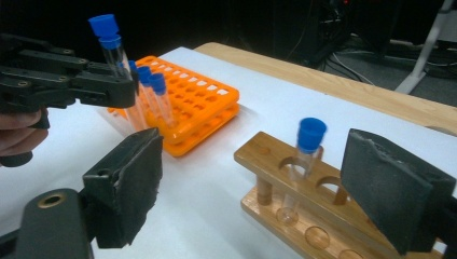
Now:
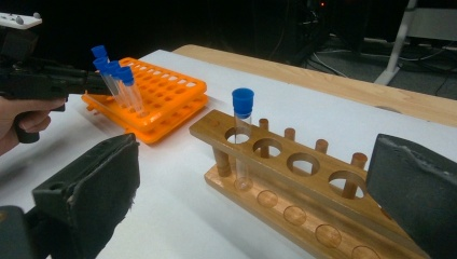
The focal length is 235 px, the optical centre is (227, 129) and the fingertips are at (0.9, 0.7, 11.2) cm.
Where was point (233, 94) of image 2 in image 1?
[300, 125]
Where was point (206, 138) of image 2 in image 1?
[256, 169]
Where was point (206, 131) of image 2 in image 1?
[255, 159]
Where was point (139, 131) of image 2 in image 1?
[167, 143]
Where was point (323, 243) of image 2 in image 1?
out of view
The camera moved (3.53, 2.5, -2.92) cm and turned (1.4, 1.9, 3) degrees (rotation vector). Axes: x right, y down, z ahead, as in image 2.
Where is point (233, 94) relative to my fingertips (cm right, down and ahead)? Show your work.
In image 1: (300, 125)
Lens distortion: small
Corrected for the turn = (300, 125) rotated by (-1.4, -1.9, -3) degrees = (291, 127)
Parallax in x = 291 - 233 = 58 px
Pixels from centre = 291 - 227 = 64 px
Depth = (focal length * move right - pixels from centre * move ahead) / parallax = (235 * 3.53 - 64 * (-2.92)) / 58 = (829.55 - (-186.88)) / 58 = 1016.43 / 58 = 17.5 cm
Right of the camera = (x - centre x) * depth / focal length = (233 - 227) * 17.5 / 235 = 0.4 cm
Down from the camera = (y - centre y) * depth / focal length = (94 - 129) * 17.5 / 235 = -2.6 cm
Offset = (right, down, depth) - fingertips = (0.4, -2.6, 17.5) - (0.9, 0.7, 11.2) = (-0.5, -3.3, 6.3) cm
Between the fingers? no
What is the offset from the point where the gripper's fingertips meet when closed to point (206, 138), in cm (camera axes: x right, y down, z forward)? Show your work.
In image 1: (256, 169)
Lens distortion: small
Corrected for the turn = (256, 169) rotated by (-1.4, -1.9, -3) degrees = (250, 173)
Parallax in x = 250 - 206 = 44 px
Pixels from centre = 250 - 227 = 23 px
Depth = (focal length * move right - pixels from centre * move ahead) / parallax = (235 * 3.53 - 23 * (-2.92)) / 44 = (829.55 - (-67.16)) / 44 = 896.71 / 44 = 20.4 cm
Right of the camera = (x - centre x) * depth / focal length = (206 - 227) * 20.4 / 235 = -1.8 cm
Down from the camera = (y - centre y) * depth / focal length = (138 - 129) * 20.4 / 235 = 0.8 cm
Offset = (right, down, depth) - fingertips = (-1.8, 0.8, 20.4) - (0.9, 0.7, 11.2) = (-2.7, 0.1, 9.2) cm
Between the fingers? no
